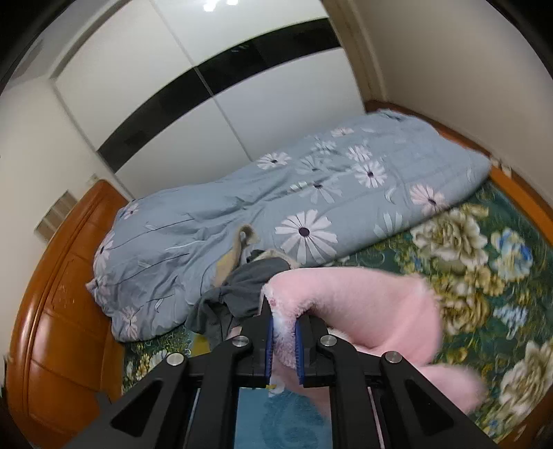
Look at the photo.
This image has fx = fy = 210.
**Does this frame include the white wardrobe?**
yes

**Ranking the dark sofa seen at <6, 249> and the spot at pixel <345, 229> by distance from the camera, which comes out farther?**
I don't see any dark sofa in this image.

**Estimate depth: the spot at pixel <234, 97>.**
approximately 115.2cm

